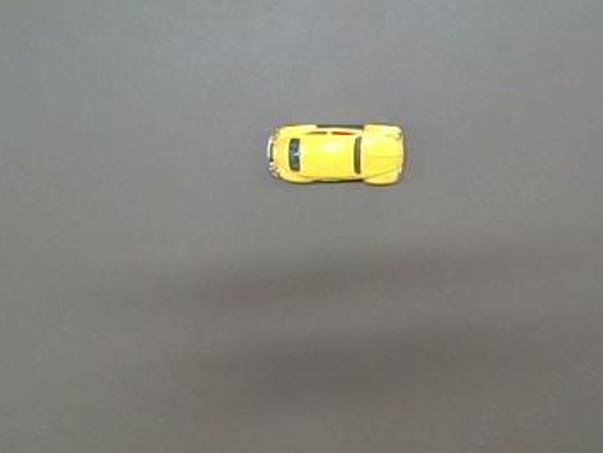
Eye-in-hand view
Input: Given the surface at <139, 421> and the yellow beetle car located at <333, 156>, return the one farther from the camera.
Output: the surface at <139, 421>
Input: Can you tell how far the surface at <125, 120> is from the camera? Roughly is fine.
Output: roughly 0.55 meters
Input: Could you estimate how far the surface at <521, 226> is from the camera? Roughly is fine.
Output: roughly 0.55 meters
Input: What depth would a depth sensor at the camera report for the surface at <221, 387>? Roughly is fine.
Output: roughly 0.58 meters
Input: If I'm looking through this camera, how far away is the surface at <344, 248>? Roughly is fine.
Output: roughly 0.56 meters
